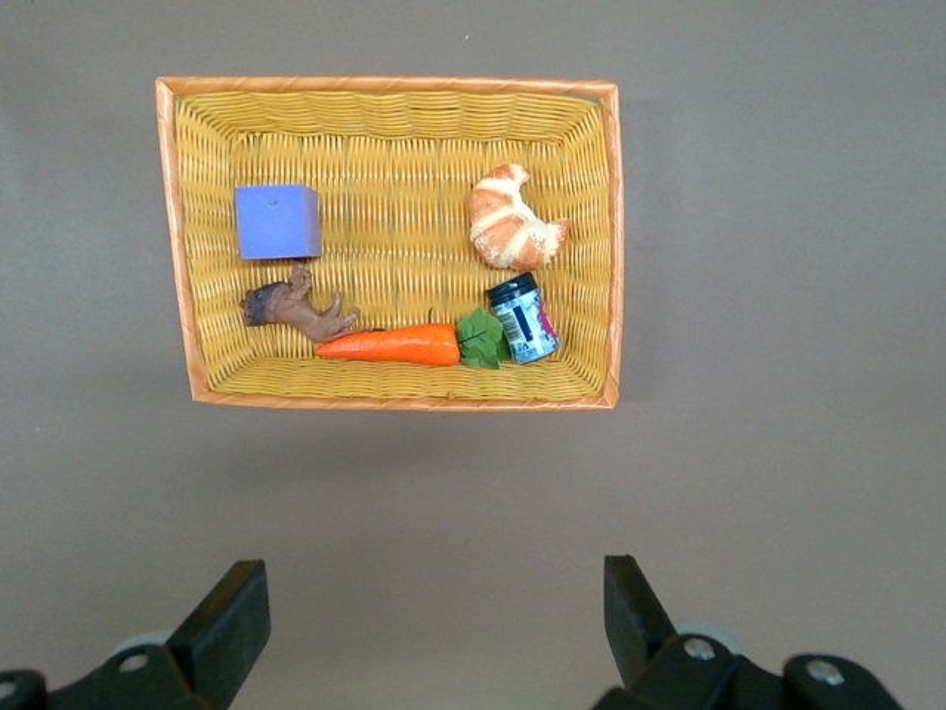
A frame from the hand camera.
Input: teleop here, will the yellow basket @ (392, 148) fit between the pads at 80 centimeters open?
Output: yes
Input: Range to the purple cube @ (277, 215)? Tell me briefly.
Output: Approximately 49.5 centimeters.
